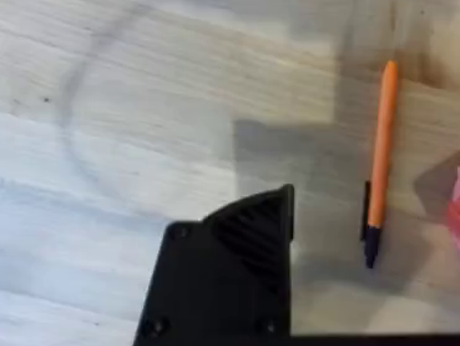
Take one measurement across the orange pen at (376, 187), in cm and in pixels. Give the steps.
Actual size ≈ 14.3 cm
Edges: (367, 266), (392, 60)
Apparent size = √((392 - 367)² + (266 - 60)²) = 208 px
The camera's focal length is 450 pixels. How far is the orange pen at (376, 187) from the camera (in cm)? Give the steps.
Distance = focal length × actual size / apparent size = 450 × 14.3 / 208 = 30.9 cm
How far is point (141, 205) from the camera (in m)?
0.325
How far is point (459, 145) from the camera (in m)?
0.315
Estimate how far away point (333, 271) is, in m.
0.335
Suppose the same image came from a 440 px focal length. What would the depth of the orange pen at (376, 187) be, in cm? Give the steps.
Distance = focal length × actual size / apparent size = 440 × 14.3 / 208 = 30.2 cm
